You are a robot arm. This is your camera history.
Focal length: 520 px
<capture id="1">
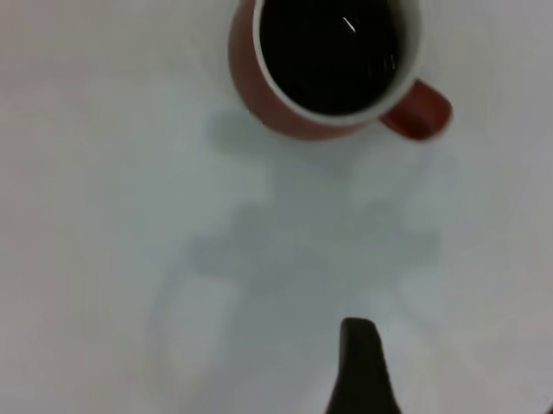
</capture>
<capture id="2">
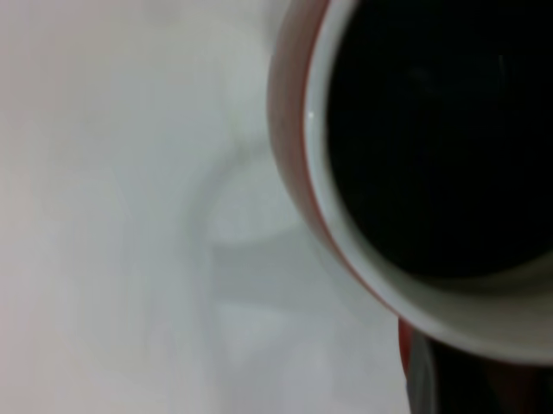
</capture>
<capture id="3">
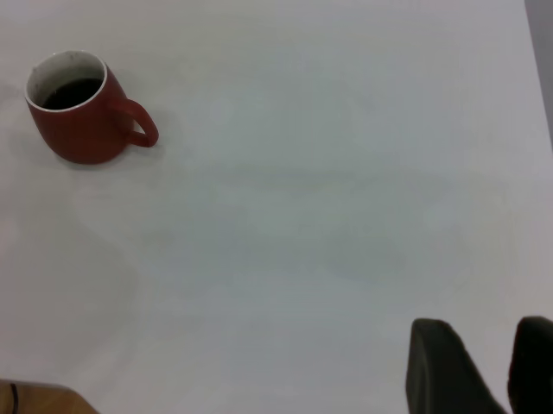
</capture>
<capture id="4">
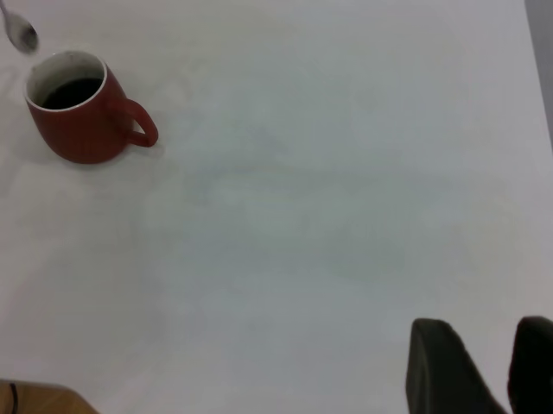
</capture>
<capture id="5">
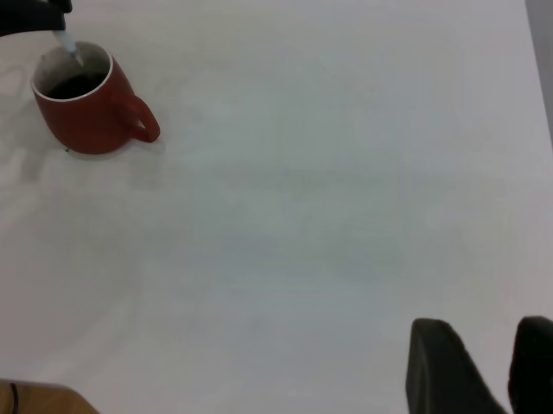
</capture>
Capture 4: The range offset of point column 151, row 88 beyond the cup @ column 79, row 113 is 12 cm.
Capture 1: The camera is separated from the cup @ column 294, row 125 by 28 cm.
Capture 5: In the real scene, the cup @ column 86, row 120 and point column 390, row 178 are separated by 31 cm, point to point.
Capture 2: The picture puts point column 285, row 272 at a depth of 20 cm.
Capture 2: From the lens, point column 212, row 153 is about 18 cm away.
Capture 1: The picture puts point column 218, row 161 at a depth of 33 cm.
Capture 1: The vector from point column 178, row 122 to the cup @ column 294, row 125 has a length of 8 cm.
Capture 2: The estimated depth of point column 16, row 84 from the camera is 18 cm.
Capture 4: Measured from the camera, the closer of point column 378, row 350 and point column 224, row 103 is point column 378, row 350.
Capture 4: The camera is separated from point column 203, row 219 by 53 cm.
